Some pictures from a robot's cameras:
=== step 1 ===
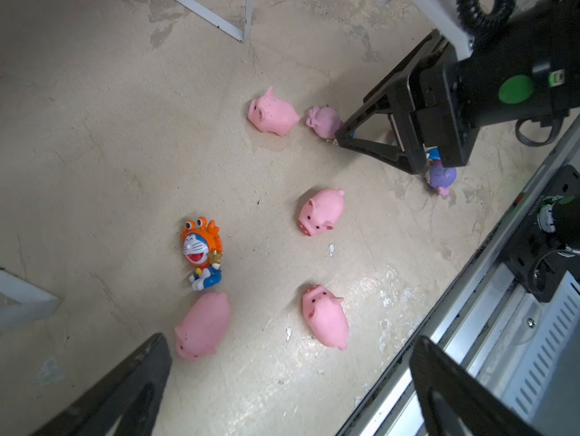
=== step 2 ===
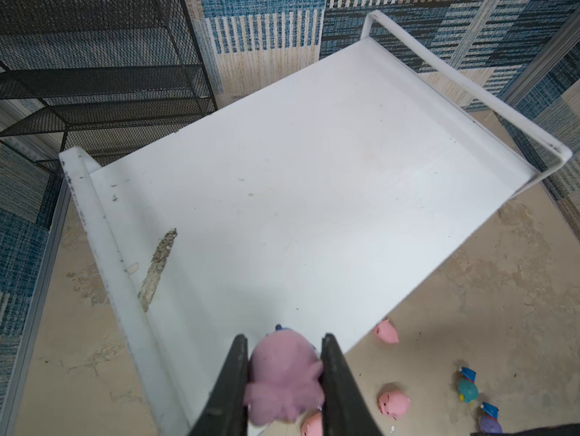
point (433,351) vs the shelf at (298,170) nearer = The shelf at (298,170)
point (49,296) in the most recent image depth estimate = 47.3 centimetres
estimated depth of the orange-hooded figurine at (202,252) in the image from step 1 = 18.7 centimetres
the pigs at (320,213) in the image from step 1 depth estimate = 21.5 centimetres
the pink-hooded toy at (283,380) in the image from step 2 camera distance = 8.1 centimetres
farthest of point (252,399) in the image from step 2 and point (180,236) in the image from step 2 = Point (180,236) in the image from step 2
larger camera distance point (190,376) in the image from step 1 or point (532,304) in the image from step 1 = Point (532,304) in the image from step 1
